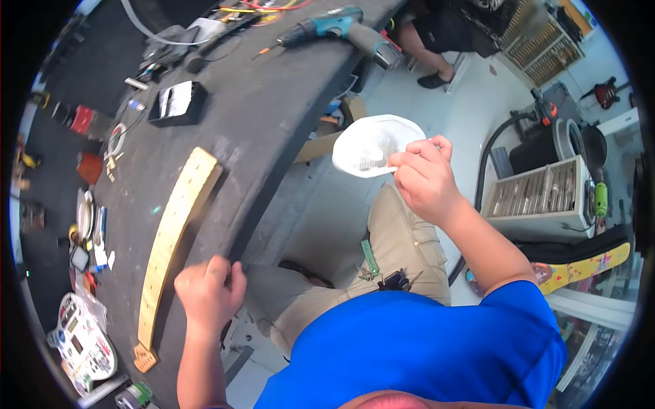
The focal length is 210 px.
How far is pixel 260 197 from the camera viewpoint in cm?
31.5

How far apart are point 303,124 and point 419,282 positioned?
16.75 inches

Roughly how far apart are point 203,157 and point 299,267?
78.0 centimetres

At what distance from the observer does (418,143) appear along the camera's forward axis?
0.28 m

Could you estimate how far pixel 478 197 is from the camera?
3.346 feet

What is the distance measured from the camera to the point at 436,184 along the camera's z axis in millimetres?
258

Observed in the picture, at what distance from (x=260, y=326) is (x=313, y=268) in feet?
1.78

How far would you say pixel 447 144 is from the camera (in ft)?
0.88

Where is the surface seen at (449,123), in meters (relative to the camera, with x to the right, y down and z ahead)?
(0.774, -0.523, 1.141)

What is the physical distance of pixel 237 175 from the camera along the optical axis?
0.979ft

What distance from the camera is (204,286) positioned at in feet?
0.75

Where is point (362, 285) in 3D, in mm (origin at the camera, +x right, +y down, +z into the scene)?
(76, 199, 478)

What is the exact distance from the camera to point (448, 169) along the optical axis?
27.4 cm

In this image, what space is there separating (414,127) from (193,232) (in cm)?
38.6

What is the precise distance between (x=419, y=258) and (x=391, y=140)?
28.0 centimetres

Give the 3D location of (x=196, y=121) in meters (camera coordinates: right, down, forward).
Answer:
(-0.252, -0.154, 0.310)

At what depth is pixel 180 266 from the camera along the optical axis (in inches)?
10.96

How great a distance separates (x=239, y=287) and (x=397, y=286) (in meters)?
0.34
